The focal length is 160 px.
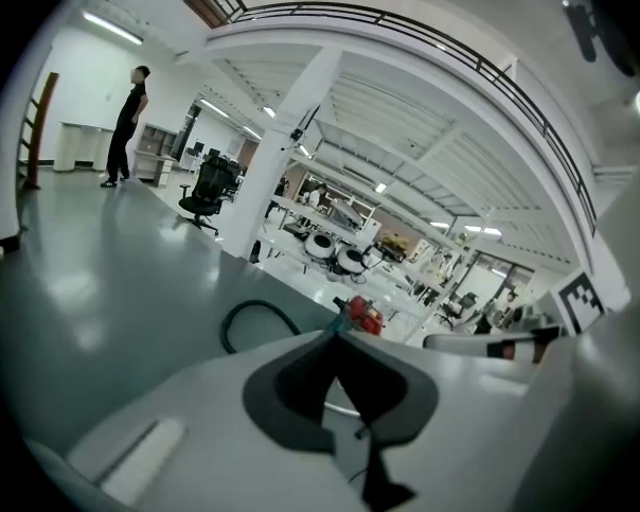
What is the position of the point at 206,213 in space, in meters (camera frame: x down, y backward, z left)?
(-0.564, -1.912, 1.553)

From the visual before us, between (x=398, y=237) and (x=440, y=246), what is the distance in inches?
36.09

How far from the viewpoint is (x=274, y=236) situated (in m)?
1.73

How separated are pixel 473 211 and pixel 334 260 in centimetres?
153.5

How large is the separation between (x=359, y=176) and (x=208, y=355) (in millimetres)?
6279

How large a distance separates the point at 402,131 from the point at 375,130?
2.034ft

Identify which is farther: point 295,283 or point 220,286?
point 295,283

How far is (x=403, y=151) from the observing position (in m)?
2.70

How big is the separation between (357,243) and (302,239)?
2.739ft

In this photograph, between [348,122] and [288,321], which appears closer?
[288,321]

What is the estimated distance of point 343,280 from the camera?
1.46 m

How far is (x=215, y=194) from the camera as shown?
2.19m

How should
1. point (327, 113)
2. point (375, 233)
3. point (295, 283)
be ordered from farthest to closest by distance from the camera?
1. point (375, 233)
2. point (327, 113)
3. point (295, 283)

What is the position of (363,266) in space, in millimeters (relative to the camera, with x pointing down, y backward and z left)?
(94, -1365, -384)

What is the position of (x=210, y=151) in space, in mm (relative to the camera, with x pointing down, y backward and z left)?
(-3723, -4567, 4007)

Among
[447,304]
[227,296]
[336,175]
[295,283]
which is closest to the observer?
[227,296]

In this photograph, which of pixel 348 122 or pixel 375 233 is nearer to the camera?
pixel 348 122

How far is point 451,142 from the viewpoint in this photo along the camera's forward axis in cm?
160.3

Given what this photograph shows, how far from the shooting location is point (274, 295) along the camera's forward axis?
53.77 inches

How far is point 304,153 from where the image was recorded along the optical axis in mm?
5457

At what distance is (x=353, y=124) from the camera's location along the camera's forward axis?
2694 millimetres

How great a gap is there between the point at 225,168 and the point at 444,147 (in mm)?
3490

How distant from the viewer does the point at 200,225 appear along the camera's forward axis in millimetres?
2117
